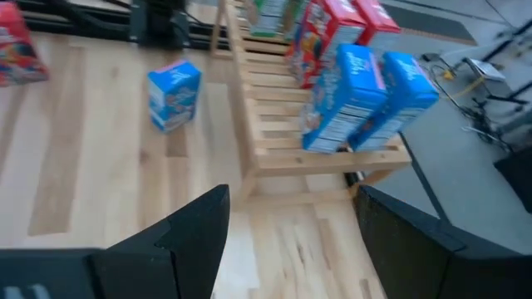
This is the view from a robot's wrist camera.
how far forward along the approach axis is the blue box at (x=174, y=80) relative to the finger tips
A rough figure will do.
0.34 m
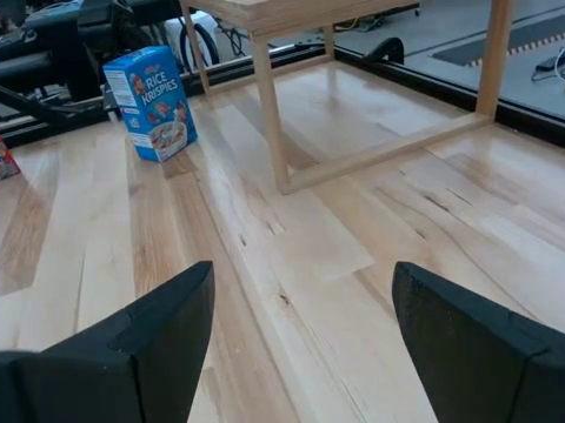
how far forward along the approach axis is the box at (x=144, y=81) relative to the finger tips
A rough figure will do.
0.37 m
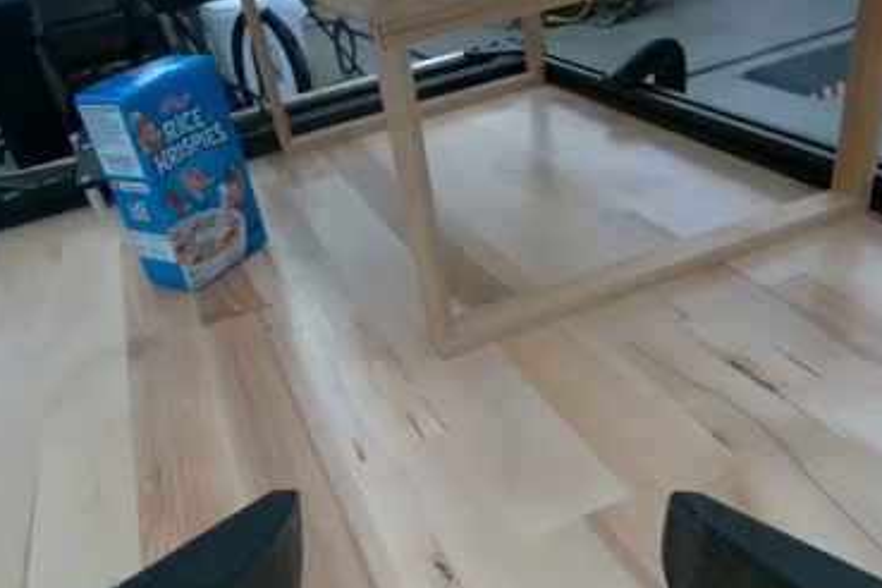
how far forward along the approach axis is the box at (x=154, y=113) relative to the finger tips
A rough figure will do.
0.37 m
